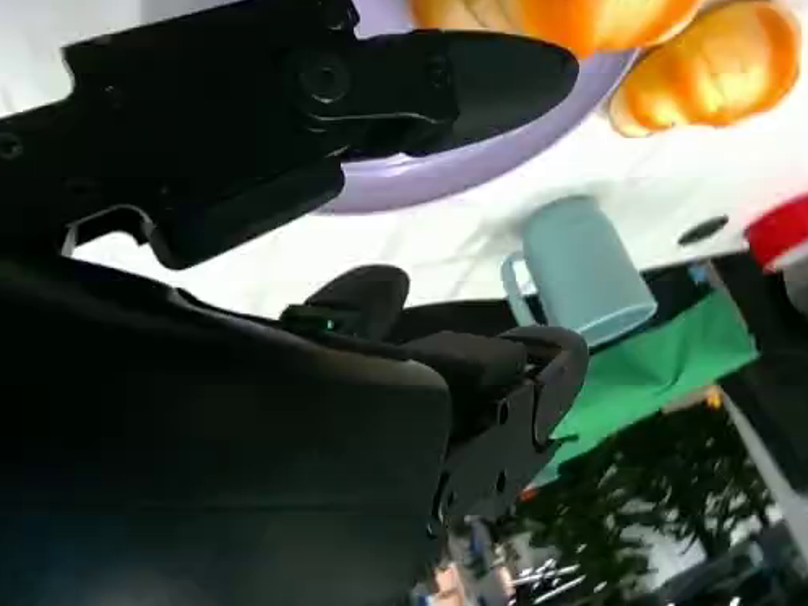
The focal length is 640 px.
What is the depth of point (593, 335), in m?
0.481
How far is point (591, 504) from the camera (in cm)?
443.2
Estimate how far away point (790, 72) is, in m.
0.325
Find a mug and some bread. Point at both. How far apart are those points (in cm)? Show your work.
Mug: at (591, 290), depth ≈ 44.3 cm
Bread: at (729, 67), depth ≈ 31.7 cm
Offset across the image ≈ 13.0 cm
Depth offset = 44.3 − 31.7 = 12.6 cm
Total distance = √(offset across the image² + depth offset²) = √(13.0² + 12.6²) = 18.1 cm
